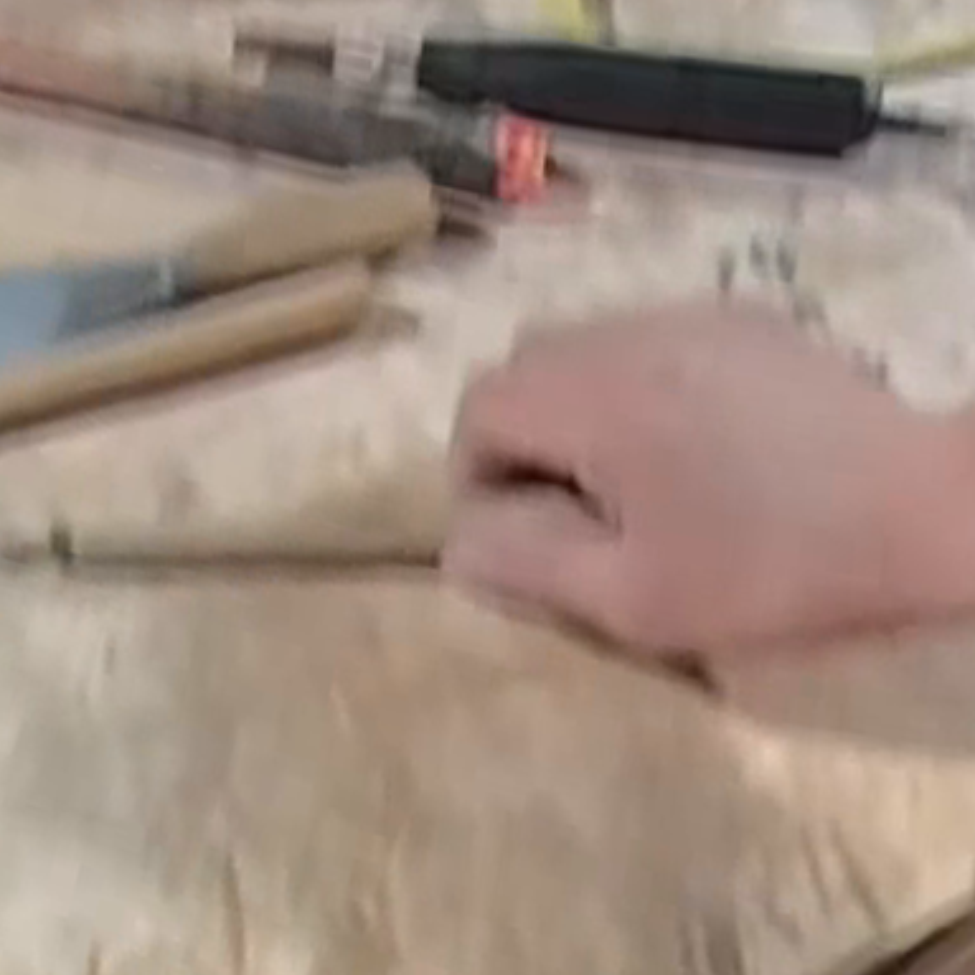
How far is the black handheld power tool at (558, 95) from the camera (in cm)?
64.1
